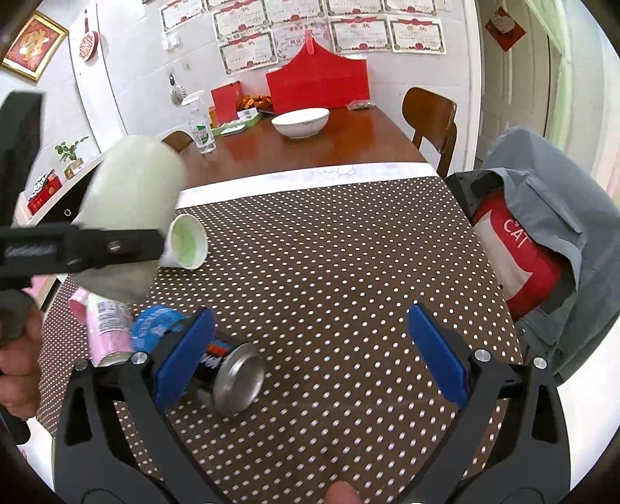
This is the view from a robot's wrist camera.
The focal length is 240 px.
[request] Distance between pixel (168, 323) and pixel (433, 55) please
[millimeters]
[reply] 1374
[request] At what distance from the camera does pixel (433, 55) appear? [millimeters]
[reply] 800
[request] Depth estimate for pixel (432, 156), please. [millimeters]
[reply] 1161
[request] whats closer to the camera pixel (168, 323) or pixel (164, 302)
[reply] pixel (168, 323)
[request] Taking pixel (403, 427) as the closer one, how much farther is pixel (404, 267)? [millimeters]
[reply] 114
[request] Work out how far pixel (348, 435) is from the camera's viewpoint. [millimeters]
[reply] 137
